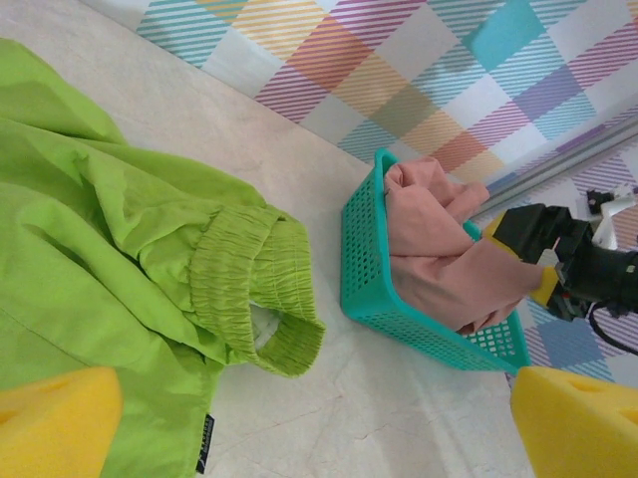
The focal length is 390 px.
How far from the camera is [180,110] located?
471mm

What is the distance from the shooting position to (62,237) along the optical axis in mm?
240

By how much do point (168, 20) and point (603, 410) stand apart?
0.55 m

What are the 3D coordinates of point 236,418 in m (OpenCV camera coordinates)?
(-0.069, 0.160, 0.349)

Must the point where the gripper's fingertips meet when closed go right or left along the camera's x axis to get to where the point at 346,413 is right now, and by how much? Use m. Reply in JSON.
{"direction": "right", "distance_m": 0.037}

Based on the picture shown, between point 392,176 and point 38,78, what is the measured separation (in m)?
0.40

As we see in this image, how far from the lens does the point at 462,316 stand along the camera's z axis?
0.48 m

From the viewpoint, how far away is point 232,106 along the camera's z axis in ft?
1.79

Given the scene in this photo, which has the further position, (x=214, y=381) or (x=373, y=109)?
(x=373, y=109)

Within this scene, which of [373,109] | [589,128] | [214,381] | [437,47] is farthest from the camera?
[589,128]

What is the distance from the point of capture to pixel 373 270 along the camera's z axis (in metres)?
0.45

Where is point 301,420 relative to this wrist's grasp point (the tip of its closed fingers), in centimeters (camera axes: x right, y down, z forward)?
(-1.3, 14.8, 30.2)

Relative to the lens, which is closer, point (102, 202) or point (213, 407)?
point (102, 202)

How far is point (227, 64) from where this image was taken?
529 mm

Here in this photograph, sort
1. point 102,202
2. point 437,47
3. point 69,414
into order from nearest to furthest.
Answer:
1. point 69,414
2. point 102,202
3. point 437,47

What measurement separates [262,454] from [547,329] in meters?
0.66

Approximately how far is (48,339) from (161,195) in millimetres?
139

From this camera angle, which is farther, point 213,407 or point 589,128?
point 589,128

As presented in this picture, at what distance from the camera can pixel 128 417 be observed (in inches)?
9.28

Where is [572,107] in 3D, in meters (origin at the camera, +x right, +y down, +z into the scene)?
(0.462, -0.238, 0.690)

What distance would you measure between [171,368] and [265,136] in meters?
0.37

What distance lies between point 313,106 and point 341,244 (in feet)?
0.74

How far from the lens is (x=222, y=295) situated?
28.7 cm

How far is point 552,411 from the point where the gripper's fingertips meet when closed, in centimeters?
5.0

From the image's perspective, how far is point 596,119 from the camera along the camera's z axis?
0.73 meters

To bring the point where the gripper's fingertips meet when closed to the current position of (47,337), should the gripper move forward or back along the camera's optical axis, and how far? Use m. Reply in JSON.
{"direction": "forward", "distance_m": 0.131}

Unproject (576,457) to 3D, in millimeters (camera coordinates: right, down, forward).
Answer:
(49, 41, 73)
